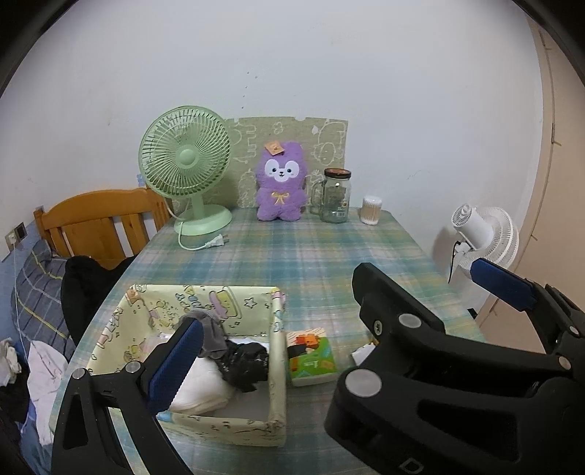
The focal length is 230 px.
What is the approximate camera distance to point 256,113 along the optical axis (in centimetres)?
52.9

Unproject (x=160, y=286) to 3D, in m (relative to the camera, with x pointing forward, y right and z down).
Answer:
(0.233, -0.160, 0.037)

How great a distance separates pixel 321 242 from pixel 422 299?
256mm

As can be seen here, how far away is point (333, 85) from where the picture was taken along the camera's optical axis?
19.28 inches

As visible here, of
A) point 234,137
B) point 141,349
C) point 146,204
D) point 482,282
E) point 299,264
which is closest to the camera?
point 482,282

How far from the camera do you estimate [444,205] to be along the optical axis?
0.701 metres

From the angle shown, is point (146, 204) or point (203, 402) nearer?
point (203, 402)

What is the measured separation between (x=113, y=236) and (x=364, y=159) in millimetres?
957

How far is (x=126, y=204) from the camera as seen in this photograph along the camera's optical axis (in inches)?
23.91

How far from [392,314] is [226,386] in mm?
202

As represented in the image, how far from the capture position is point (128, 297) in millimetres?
215

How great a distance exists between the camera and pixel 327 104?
52.3 cm

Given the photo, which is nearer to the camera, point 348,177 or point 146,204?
point 348,177

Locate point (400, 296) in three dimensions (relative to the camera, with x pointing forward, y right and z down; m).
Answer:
(0.073, 0.038, 0.014)

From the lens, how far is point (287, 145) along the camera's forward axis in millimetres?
567

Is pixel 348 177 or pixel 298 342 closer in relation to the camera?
pixel 298 342

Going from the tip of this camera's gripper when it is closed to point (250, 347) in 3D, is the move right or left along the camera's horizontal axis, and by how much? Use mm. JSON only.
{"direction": "left", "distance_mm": 47}

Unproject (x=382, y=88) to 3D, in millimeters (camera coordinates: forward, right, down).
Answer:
(488, 258, -490)

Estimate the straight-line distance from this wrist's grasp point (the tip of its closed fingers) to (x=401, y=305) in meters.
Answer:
0.071

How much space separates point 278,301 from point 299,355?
0.077 metres

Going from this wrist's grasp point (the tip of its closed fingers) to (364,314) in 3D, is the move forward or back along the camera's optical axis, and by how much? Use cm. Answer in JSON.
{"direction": "back", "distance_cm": 4.9}

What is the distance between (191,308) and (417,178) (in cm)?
74.5

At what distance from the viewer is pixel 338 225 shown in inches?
23.23

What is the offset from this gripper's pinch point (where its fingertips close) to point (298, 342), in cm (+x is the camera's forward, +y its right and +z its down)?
(13.5, 0.5, 7.3)

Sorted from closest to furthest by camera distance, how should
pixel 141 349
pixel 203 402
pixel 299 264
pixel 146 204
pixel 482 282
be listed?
pixel 482 282, pixel 203 402, pixel 141 349, pixel 299 264, pixel 146 204

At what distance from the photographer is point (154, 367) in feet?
0.216

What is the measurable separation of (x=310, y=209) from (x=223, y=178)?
0.282 m
